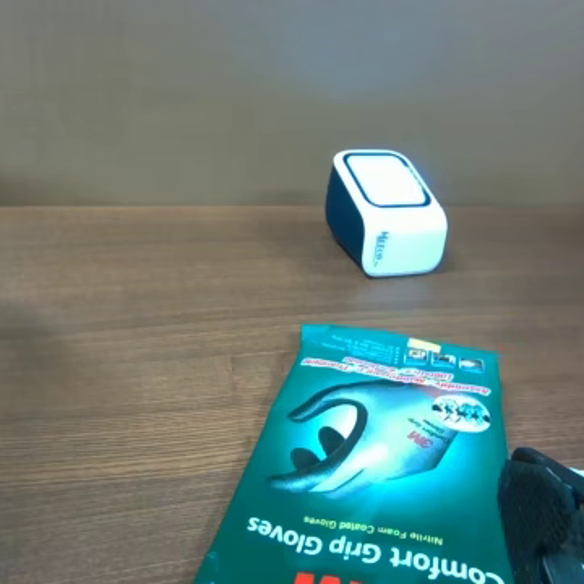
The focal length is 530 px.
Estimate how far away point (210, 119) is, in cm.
56.7
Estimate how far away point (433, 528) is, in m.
0.243
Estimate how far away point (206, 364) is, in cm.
37.5
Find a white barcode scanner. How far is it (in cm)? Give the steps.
Pixel: (385, 213)
Edge pixels: (326, 213), (443, 213)
Size in pixels = 443 − 326 = 117 px
Actual size ≈ 11.3 cm
Depth = focal length × actual size / size in pixels = 530 × 11.3 / 117 = 51.2 cm
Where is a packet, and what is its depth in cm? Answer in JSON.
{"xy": [364, 508], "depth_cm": 25.6}
